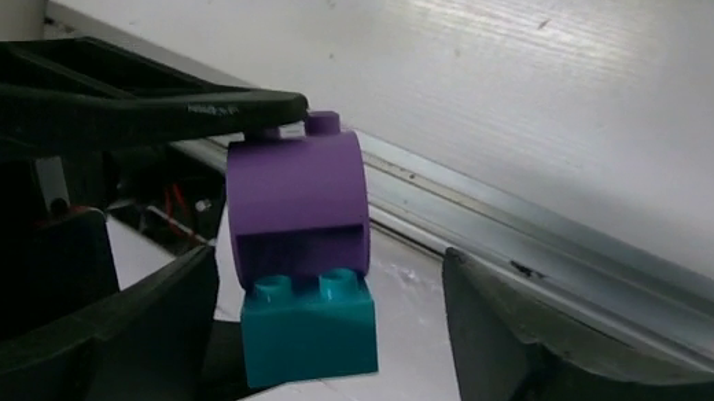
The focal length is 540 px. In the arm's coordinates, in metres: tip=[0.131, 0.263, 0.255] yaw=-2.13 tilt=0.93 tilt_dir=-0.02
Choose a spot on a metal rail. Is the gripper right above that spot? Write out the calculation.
Metal rail: pixel (558, 251)
Spot straight below the gripper: (328, 260)
Error right in the image ≈ 0.004 m
Error up in the image ≈ -0.044 m
Image right, in the arm's axes = (cos(yaw), sin(yaw)) = (cos(-2.13), sin(-2.13)) = (-0.531, -0.848)
Image up, in the arm's axes = (-sin(yaw), cos(yaw)) = (0.848, -0.531)
Move = error right × image right + error up × image up = 0.004 × (-0.531, -0.848) + (-0.044) × (0.848, -0.531) = (-0.039, 0.020) m
Target = tip + move = (0.131, 0.263) + (-0.039, 0.020) = (0.092, 0.283) m
Length of the move = √((-0.039)² + 0.020²) = 0.044 m
Lined up (within 0.02 m)? 0.044 ≥ 0.02, so no
